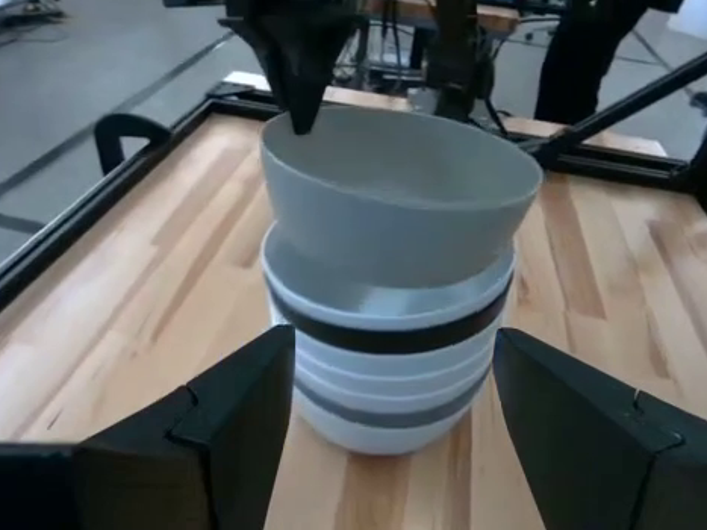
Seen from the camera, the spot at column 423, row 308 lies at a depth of 25 cm.
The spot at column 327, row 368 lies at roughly 28 cm from the camera.
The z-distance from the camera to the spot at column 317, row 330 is 27 cm.
